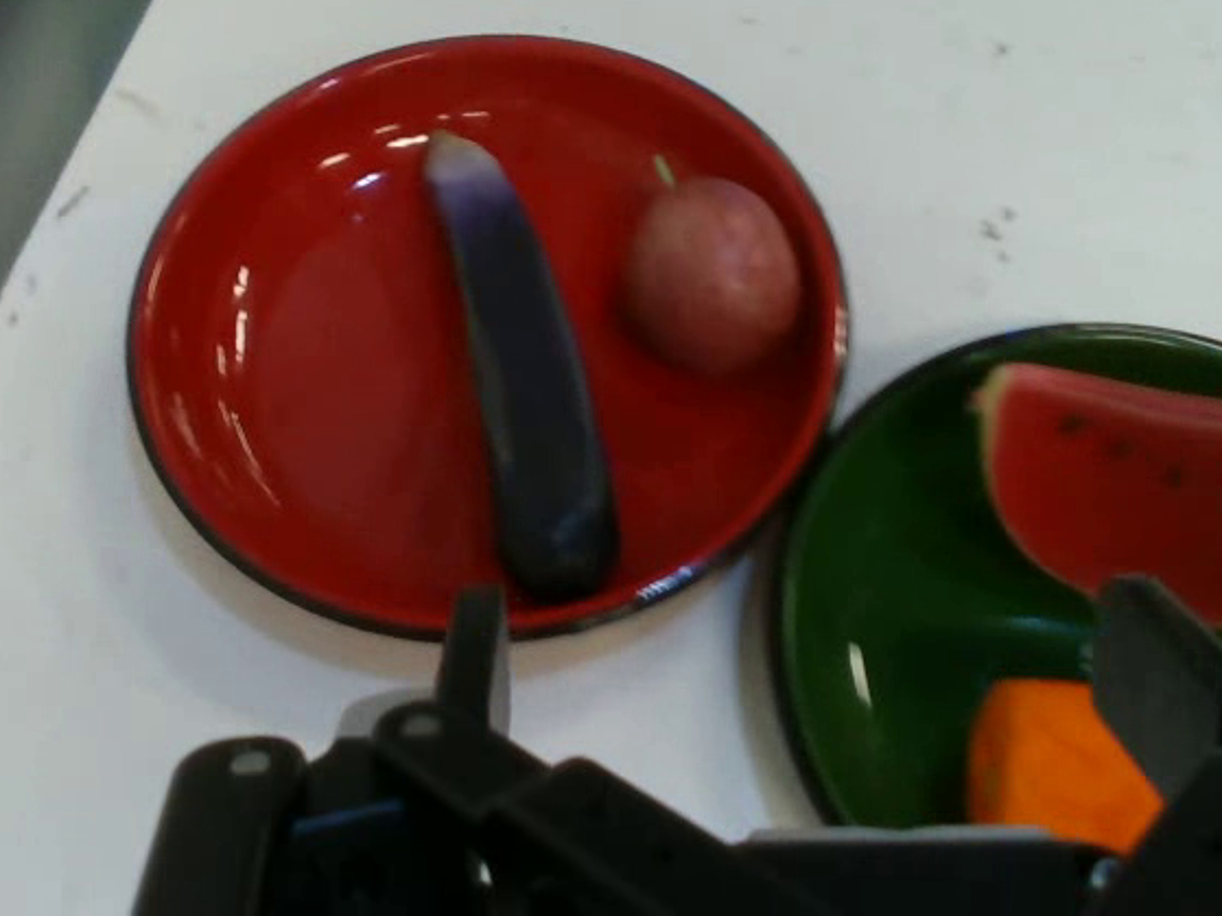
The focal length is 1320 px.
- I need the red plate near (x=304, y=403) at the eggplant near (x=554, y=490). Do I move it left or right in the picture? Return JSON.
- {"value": "right"}
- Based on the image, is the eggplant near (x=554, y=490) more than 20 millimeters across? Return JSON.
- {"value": true}
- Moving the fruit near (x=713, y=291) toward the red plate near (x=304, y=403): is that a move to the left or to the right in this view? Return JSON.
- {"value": "left"}
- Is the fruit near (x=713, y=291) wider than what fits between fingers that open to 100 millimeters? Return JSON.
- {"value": false}
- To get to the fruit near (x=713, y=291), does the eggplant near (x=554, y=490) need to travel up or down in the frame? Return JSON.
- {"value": "up"}
